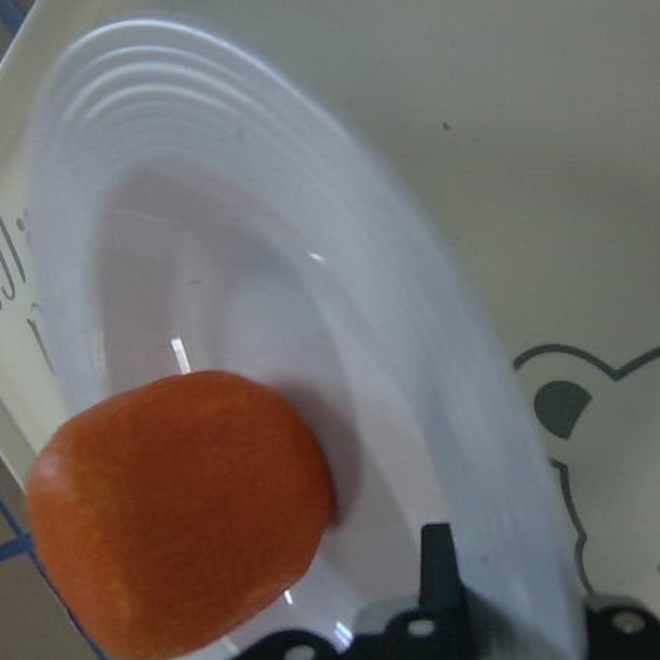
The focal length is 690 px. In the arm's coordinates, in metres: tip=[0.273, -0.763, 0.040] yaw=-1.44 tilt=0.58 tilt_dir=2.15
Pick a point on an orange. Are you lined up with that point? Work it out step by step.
Orange: pixel (179, 501)
Spot straight below the gripper: (536, 488)
Gap right in the image ~ -0.064 m
Gap up in the image ~ 0.015 m
Image right, in the arm's axes = (cos(yaw), sin(yaw)) = (cos(-1.44), sin(-1.44)) = (0.130, -0.991)
Image up, in the arm's axes = (-sin(yaw), cos(yaw)) = (0.991, 0.130)
Move = gap right * image right + gap up * image up = -0.064 * (0.130, -0.991) + 0.015 * (0.991, 0.130) = (0.007, 0.065) m
Goal = tip + move = (0.273, -0.763) + (0.007, 0.065) = (0.280, -0.698) m
Length of the move = sqrt(0.007**2 + 0.065**2) = 0.065 m
Lined up (within 0.02 m)? 0.065 >= 0.02, so no
